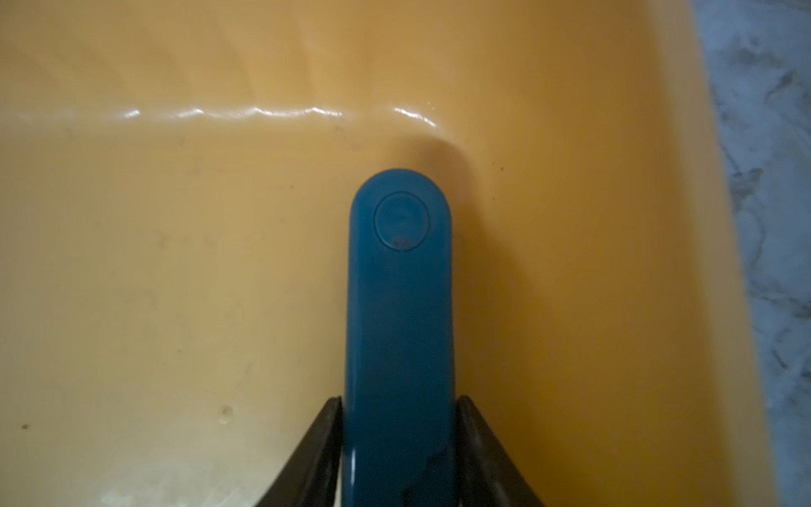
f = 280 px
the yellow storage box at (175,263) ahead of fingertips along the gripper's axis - 2.6 centimeters
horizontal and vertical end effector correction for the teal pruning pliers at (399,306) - 0.1 centimeters left, 4.0 centimeters up
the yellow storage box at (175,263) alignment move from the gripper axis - 8.2 centimeters left, 3.9 centimeters up
